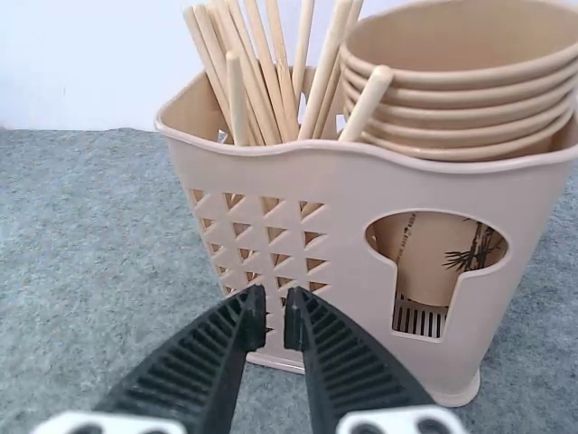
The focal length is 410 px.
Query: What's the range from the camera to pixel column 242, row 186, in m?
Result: 0.158 m
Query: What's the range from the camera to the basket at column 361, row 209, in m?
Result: 0.149 m
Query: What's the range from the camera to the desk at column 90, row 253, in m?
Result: 0.341 m
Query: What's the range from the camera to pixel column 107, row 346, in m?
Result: 0.270 m
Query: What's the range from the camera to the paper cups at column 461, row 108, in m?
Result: 0.114 m
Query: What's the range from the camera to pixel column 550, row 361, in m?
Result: 0.236 m
